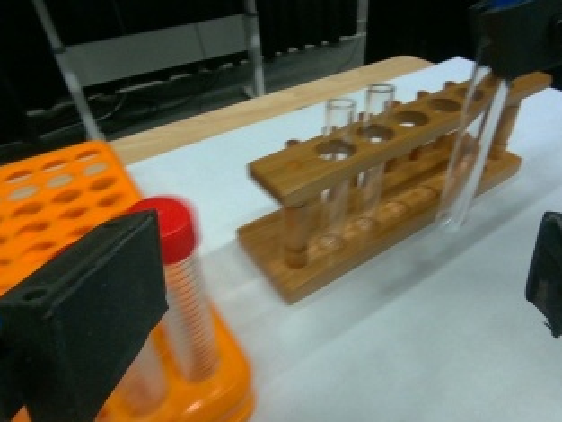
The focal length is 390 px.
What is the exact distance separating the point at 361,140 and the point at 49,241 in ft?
0.605

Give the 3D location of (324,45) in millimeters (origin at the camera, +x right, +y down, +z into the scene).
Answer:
(278, -1053, 2471)

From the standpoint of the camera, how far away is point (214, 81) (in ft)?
6.985

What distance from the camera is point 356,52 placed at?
237.6cm

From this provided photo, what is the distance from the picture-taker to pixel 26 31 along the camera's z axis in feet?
5.768

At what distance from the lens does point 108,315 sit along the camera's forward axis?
0.234ft

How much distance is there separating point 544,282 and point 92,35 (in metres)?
1.988

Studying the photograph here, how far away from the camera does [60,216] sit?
0.245 meters

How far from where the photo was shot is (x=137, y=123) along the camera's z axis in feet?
5.913

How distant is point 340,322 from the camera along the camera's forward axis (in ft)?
0.746

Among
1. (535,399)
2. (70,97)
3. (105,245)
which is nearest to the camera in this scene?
(105,245)

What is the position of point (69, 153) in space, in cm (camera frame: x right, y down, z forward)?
(-15.7, -4.3, 30.1)

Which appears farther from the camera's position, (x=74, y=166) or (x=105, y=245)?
(x=74, y=166)

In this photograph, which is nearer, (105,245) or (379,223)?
(105,245)

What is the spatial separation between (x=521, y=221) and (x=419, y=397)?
0.168m

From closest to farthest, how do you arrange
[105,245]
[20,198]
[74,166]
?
[105,245], [20,198], [74,166]

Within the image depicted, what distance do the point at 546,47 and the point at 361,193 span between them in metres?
0.139

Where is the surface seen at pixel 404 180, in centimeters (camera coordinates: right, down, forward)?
(9.9, -2.4, 30.5)

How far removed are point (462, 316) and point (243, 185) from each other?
19.9cm

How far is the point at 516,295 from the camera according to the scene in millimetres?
232

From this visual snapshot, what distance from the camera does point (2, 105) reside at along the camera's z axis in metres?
1.411

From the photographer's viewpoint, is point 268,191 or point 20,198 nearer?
point 268,191

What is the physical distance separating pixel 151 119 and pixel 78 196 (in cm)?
168.0
